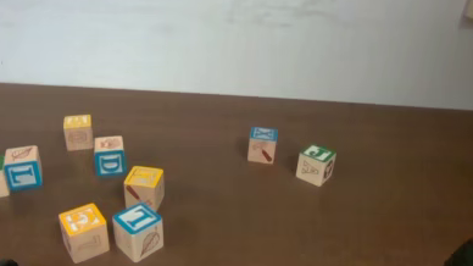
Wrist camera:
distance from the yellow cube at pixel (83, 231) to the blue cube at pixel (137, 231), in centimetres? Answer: 4.2 cm
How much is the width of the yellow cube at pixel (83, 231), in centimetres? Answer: 3.4 cm
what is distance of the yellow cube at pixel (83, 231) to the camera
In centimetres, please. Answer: 31.1 cm
